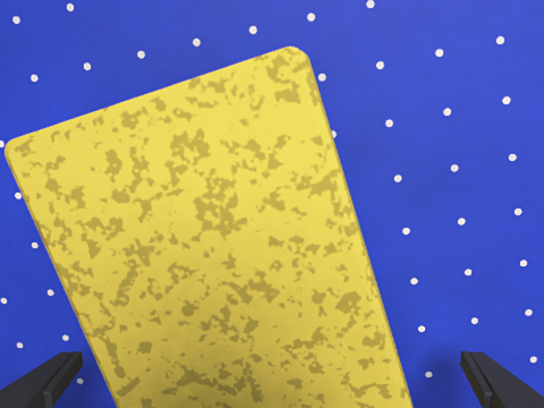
distance from the sponge @ x=214, y=245 to the spot at pixel x=485, y=218?
=> The vector from the sponge @ x=214, y=245 to the spot at pixel x=485, y=218 has a length of 80 mm.
If you measured straight from the spot at pixel x=156, y=207 to the spot at pixel x=529, y=115 with a ruler, what would you get?
=> Measured point to point, the spot at pixel x=156, y=207 and the spot at pixel x=529, y=115 are 99 mm apart.
Say whether the spot at pixel x=457, y=347 is located less than 100 mm from the camera that shot this. Reply YES or NO.
=> NO
